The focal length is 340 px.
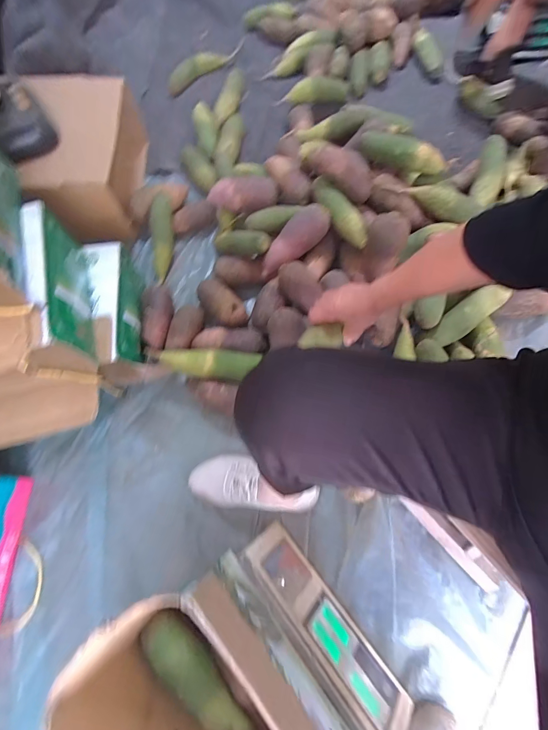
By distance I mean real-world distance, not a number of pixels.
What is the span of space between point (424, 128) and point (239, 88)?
566 mm

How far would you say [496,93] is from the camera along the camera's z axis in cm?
102.2

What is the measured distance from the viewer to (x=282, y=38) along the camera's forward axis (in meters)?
1.199

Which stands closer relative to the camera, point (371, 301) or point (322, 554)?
point (371, 301)

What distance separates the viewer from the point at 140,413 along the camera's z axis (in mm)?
738

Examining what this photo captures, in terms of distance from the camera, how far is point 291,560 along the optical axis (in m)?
0.591

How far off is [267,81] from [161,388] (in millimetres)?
1025

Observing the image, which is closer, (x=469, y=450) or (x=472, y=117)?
(x=469, y=450)

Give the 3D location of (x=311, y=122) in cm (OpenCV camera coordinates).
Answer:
(11.6, -75.8, 106.9)

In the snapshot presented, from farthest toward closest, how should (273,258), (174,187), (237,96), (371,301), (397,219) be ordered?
(237,96) > (174,187) > (273,258) > (397,219) > (371,301)

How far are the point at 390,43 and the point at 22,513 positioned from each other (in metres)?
1.637

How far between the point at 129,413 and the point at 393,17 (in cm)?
145.1

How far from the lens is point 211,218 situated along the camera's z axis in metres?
0.898

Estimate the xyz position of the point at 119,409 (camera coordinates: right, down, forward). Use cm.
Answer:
(-33.5, 9.7, 74.1)

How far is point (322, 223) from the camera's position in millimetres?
773

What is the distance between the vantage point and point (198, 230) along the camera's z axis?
36.13 inches

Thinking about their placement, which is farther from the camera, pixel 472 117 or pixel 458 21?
pixel 458 21

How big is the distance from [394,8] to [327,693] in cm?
172.1

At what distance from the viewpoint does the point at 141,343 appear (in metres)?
0.718

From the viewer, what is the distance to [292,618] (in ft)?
1.717

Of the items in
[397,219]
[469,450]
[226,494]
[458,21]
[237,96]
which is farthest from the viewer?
[458,21]

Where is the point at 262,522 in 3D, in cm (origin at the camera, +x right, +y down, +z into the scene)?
(-2.2, 30.7, 66.4)

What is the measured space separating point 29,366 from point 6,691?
555mm
